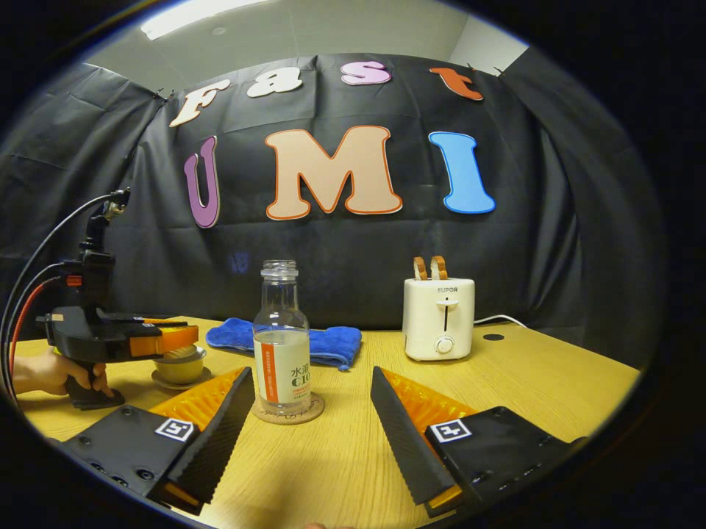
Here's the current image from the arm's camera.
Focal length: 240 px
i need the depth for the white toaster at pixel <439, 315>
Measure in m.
Approximately 0.388 m.
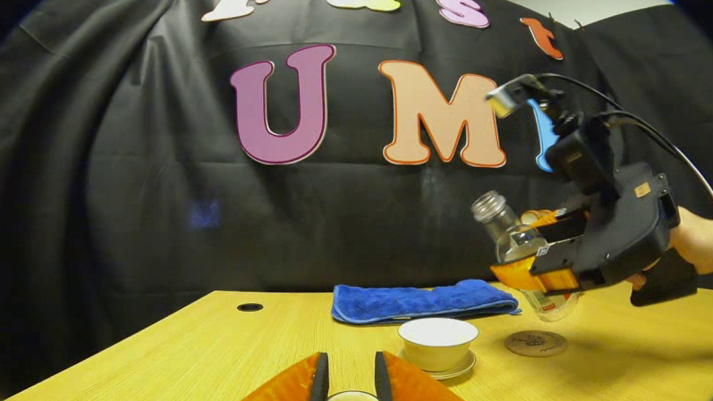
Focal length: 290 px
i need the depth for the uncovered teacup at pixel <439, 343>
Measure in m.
Approximately 0.237 m.
